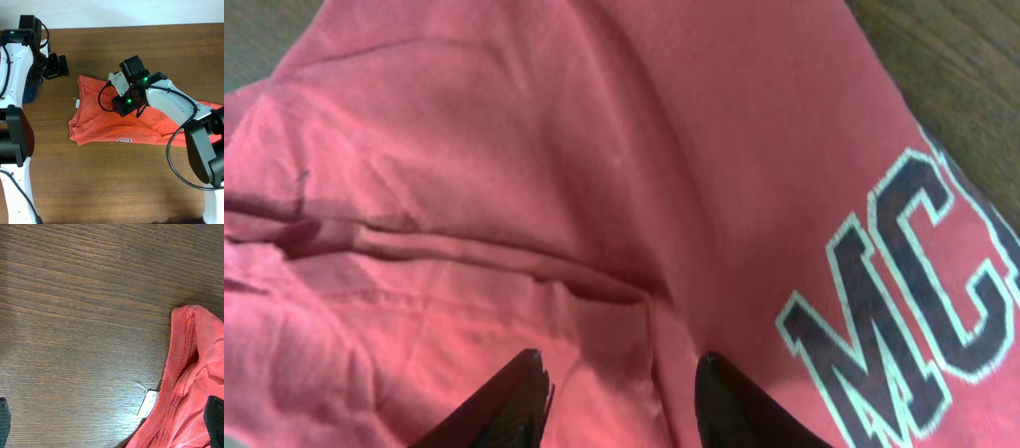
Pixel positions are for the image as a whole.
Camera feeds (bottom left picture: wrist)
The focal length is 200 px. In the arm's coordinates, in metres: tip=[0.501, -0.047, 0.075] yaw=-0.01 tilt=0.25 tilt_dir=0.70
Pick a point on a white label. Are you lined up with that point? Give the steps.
White label: at (147, 403)
Going straight down, the gripper lands at: (90, 348)
Gap right in the picture ≈ 0.057 m
Gap up in the picture ≈ -0.062 m
Picture right, in the arm's axes = (cos(yaw), sin(yaw)) = (cos(-0.01), sin(-0.01)) = (1.000, -0.010)
Picture up, in the arm's axes = (-sin(yaw), cos(yaw)) = (0.010, 1.000)
Move = gap right × picture right + gap up × picture up = 0.057 × (1.000, -0.010) + (-0.062) × (0.010, 1.000) = (0.056, -0.063) m
Goal = tip + move = (0.501, -0.047) + (0.056, -0.063) = (0.557, -0.110) m
Length of the move = √(0.056² + (-0.063)²) = 0.084 m
Lined up (within 0.02 m)? 0.084 ≥ 0.02, so no
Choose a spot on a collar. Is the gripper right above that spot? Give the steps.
Collar: at (178, 387)
Going straight down, the gripper lands at: (90, 348)
Gap right in the picture ≈ 0.083 m
Gap up in the picture ≈ -0.043 m
Picture right, in the arm's axes = (cos(yaw), sin(yaw)) = (cos(-0.01), sin(-0.01)) = (1.000, -0.010)
Picture up, in the arm's axes = (-sin(yaw), cos(yaw)) = (0.010, 1.000)
Move = gap right × picture right + gap up × picture up = 0.083 × (1.000, -0.010) + (-0.043) × (0.010, 1.000) = (0.083, -0.044) m
Goal = tip + move = (0.501, -0.047) + (0.083, -0.044) = (0.584, -0.091) m
Length of the move = √(0.083² + (-0.044)²) = 0.094 m
Lined up (within 0.02 m)? 0.094 ≥ 0.02, so no
